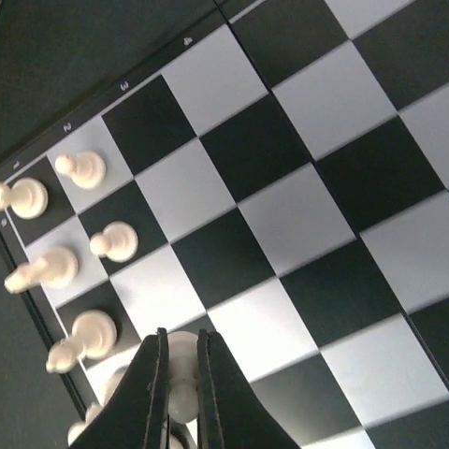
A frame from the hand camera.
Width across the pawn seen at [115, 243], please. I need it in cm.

1.5 cm

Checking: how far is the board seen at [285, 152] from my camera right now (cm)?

13.8 cm

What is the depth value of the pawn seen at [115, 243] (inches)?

5.6 in

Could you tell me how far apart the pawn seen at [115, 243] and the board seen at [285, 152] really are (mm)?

74 mm

